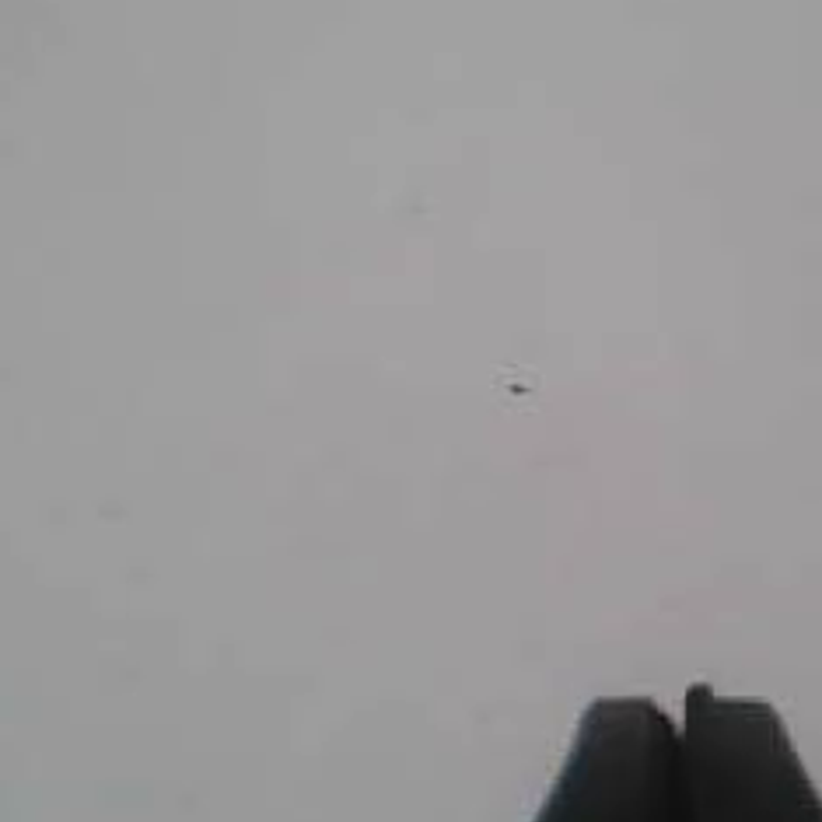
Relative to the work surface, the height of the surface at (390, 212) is 0.0 cm.
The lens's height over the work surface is 21.1 cm.
